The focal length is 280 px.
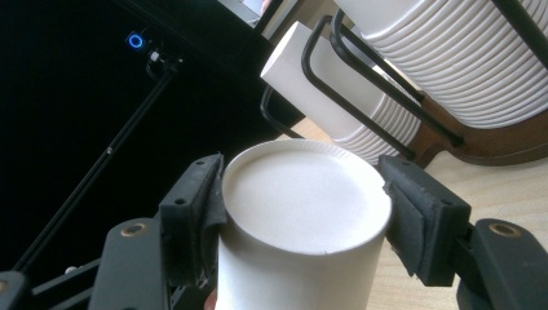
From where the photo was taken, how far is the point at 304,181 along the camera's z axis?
0.094 m

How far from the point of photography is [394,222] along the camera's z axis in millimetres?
86

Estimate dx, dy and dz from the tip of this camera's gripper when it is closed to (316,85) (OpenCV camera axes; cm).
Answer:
(2.1, -5.6, 8.8)

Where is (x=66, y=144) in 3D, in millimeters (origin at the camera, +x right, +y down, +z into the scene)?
(-796, -42, 1072)

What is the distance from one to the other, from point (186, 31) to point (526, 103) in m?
1.271

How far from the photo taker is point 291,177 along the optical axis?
9.5 cm

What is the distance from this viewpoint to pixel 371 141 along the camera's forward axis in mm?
238

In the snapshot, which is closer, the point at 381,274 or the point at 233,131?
the point at 381,274

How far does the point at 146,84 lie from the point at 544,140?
1.308m

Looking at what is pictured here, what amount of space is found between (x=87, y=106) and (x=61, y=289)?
4.203 ft

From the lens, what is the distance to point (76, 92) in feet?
3.612

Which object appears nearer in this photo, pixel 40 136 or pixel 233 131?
pixel 40 136

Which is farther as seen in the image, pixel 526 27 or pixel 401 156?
pixel 401 156

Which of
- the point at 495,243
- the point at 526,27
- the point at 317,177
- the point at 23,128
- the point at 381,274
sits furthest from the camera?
the point at 23,128

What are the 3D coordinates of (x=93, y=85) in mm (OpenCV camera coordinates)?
(-726, -280, 1128)

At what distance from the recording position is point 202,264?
0.074m

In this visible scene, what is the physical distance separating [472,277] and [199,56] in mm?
1321

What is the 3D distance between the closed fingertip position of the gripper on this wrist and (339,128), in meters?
0.140

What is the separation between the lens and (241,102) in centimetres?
136.8

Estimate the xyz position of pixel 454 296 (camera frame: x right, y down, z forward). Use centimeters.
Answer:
(10.2, 8.0, 15.7)

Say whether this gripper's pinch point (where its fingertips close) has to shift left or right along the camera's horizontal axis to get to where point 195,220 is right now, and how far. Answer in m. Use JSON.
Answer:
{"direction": "left", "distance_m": 0.028}

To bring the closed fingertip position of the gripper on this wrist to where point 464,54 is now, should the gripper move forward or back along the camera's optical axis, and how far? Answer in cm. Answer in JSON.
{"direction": "forward", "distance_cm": 3.3}

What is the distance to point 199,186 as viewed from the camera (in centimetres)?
7.6

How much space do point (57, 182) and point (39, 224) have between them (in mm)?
159

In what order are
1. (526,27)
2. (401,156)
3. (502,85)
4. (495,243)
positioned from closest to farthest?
(495,243), (526,27), (502,85), (401,156)

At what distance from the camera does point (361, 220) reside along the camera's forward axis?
0.081 m

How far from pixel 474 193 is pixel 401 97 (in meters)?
0.078
